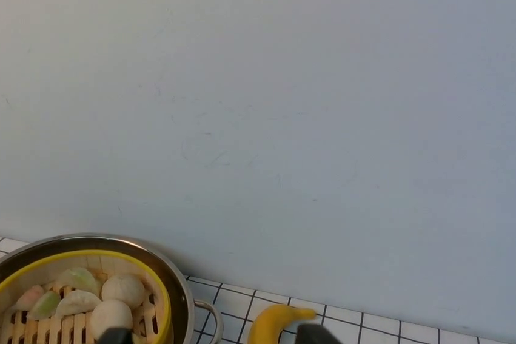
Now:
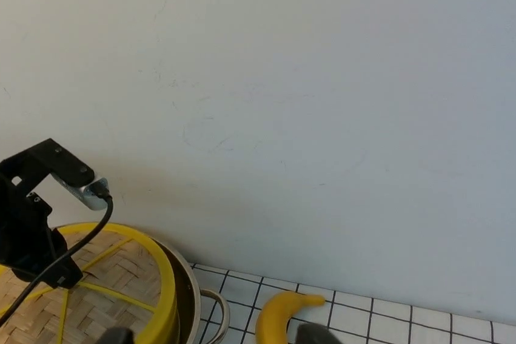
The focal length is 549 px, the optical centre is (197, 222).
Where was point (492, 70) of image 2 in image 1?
[478, 92]
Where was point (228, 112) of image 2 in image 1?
[225, 128]
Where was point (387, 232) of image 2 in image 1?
[377, 247]
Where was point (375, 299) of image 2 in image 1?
[364, 313]
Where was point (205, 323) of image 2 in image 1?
[198, 334]
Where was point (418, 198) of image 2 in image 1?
[407, 214]
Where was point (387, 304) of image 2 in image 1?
[377, 318]
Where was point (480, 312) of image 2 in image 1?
[467, 327]
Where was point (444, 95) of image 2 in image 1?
[433, 116]
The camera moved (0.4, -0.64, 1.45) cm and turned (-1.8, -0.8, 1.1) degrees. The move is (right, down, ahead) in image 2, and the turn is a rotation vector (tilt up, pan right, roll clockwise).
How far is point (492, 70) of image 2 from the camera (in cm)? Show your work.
Match in image 1: (478, 92)
Lens distortion: small
With the camera's turn undone = (478, 92) rotated by (1.8, 0.8, -1.1) degrees = (487, 67)
Parallax in x = 487 - 492 = -5 px, too small to triangulate
Estimated depth ≈ 48.9 cm
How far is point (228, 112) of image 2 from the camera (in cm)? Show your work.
Match in image 1: (225, 128)
Lens distortion: small
With the camera's turn undone = (225, 128) rotated by (1.8, 0.8, -1.1) degrees = (231, 109)
Parallax in x = 231 - 228 = 3 px, too small to triangulate
Estimated depth ≈ 59.3 cm
